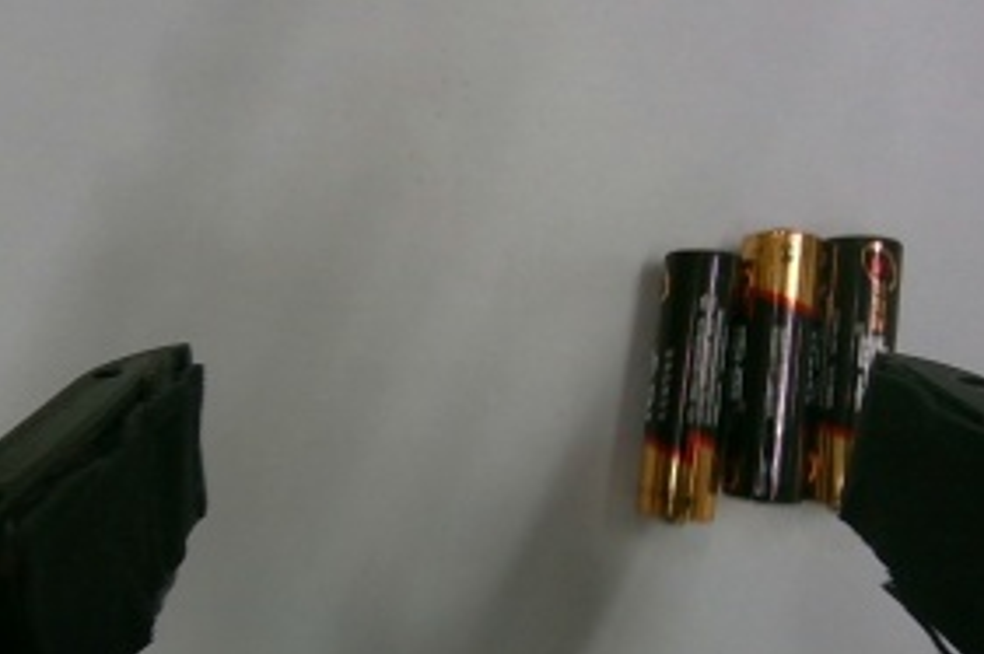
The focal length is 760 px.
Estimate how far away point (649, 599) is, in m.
0.147
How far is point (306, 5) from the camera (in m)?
0.153
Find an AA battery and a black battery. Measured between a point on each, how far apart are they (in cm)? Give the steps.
AA battery: at (681, 452), depth ~ 13.8 cm
Black battery: at (779, 299), depth ~ 13.4 cm
Offset across the image ~ 3.2 cm
Depth offset = 13.8 - 13.4 = 0.4 cm
Straight-line distance = sqrt(offset across the image**2 + depth offset**2) = sqrt(3.2**2 + 0.4**2) = 3.2 cm
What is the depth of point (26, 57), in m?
0.157
